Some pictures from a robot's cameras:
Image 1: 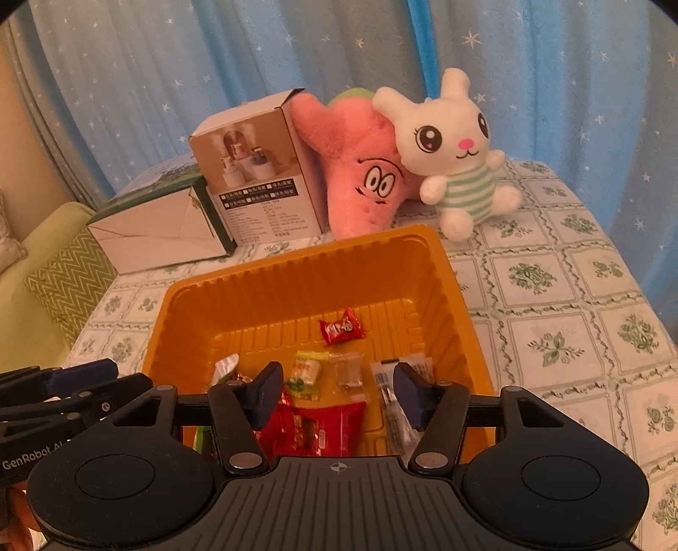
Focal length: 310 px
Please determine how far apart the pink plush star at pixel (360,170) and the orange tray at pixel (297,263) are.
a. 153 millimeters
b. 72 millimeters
a
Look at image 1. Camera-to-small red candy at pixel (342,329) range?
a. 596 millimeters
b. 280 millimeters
b
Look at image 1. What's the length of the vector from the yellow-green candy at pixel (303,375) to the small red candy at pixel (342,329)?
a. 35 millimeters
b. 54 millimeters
b
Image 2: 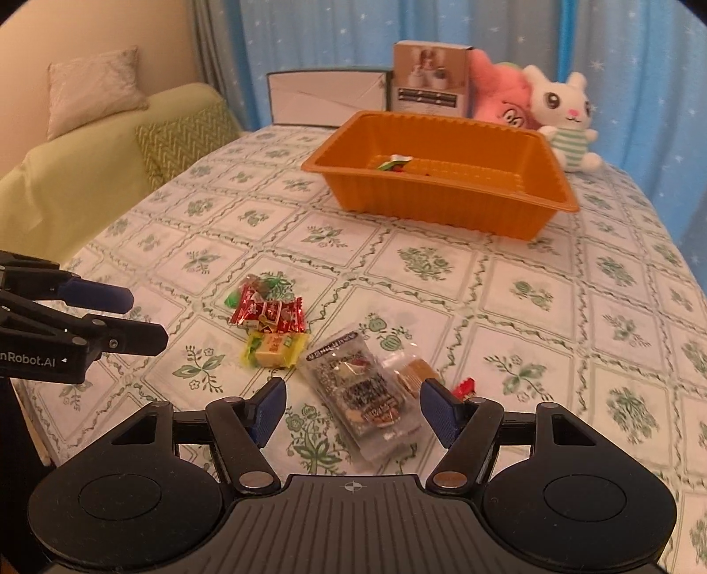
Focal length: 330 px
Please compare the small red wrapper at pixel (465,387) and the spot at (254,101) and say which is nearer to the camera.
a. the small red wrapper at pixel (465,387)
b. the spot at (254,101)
a
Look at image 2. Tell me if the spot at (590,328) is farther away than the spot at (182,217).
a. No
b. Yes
a
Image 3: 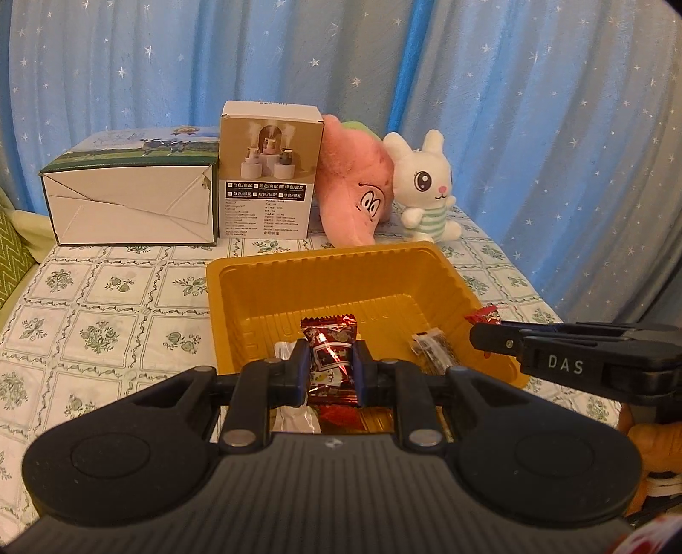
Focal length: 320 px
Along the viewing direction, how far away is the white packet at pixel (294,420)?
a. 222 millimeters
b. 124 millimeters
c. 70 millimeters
a
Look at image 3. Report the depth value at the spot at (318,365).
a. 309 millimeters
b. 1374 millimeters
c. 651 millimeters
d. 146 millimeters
d
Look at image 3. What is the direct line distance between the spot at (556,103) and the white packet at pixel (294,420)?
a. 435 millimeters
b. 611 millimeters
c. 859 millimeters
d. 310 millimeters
c
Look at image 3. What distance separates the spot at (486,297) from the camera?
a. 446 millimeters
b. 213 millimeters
a
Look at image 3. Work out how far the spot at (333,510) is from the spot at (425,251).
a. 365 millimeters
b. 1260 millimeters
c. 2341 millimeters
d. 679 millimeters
a
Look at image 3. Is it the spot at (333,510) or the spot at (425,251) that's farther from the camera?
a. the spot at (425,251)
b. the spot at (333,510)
a
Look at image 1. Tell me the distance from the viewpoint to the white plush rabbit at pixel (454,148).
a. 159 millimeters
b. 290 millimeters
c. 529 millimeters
b
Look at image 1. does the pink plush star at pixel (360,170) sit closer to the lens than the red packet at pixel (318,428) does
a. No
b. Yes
a
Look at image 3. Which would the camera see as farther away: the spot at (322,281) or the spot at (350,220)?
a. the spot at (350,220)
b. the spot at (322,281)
a
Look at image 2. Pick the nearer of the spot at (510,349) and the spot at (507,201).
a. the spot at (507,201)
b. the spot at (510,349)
b
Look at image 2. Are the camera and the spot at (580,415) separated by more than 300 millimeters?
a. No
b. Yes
a
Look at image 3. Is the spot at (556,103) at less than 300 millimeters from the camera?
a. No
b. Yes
a
